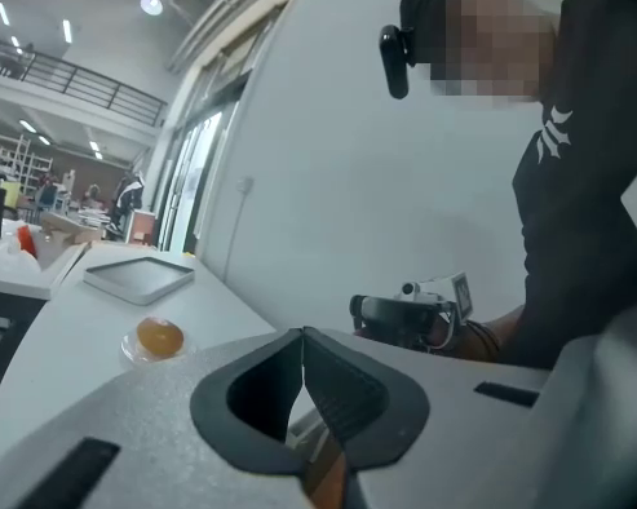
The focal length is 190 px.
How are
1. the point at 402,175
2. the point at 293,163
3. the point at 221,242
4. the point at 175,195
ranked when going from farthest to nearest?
the point at 175,195 → the point at 221,242 → the point at 293,163 → the point at 402,175

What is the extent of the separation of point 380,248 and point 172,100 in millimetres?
4761

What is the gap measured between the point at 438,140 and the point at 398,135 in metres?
0.128

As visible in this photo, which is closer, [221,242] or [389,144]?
[389,144]

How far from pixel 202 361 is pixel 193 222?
7.400ft

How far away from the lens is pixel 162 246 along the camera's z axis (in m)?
2.317

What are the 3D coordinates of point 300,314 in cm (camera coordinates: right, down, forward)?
(-6.4, 22.3, 70.9)

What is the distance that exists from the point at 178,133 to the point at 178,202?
1652 millimetres

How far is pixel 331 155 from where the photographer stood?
67.8 centimetres

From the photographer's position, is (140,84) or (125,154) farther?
(125,154)

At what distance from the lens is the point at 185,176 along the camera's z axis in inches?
82.87

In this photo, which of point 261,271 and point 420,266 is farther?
point 261,271

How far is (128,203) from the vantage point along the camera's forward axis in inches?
91.67

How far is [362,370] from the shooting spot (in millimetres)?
72

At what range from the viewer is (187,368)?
0.062 meters

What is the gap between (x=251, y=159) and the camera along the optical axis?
0.944 m

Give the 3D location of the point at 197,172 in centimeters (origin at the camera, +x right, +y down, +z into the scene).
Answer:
(-145.5, -97.7, 193.9)

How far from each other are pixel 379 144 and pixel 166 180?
3.710 metres

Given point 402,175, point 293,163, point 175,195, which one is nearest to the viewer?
point 402,175

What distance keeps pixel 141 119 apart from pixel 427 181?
5.657m

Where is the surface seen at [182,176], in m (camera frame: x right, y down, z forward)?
(-1.846, -1.050, 2.143)

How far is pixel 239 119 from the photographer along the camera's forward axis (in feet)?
3.434

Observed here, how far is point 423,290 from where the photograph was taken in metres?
0.291
